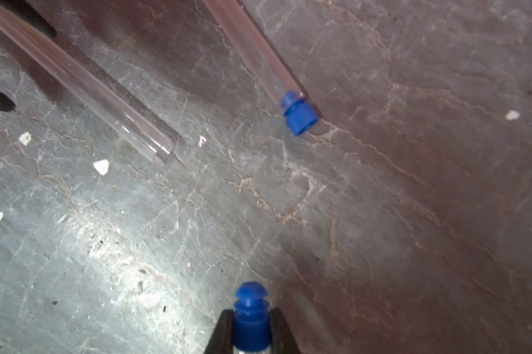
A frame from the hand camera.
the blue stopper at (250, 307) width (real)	14 mm
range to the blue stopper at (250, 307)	91 mm
